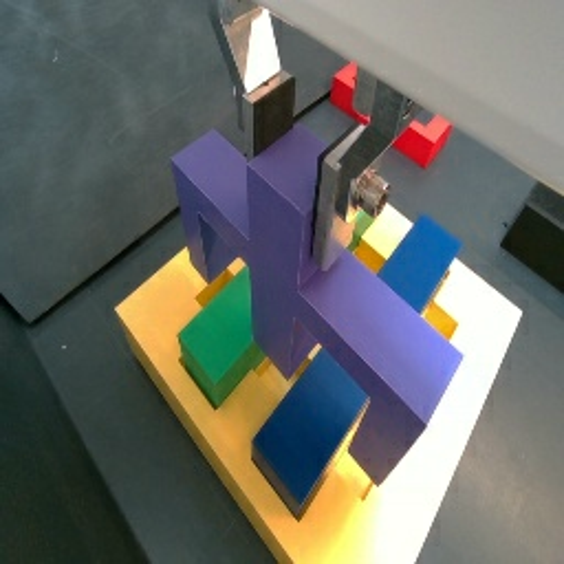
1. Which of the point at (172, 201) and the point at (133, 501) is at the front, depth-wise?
The point at (133, 501)
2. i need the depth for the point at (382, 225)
Approx. 31.4 centimetres
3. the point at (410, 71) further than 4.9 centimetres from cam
Yes
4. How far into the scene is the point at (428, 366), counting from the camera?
Approx. 13.4 centimetres
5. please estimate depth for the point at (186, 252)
Approx. 28.5 centimetres
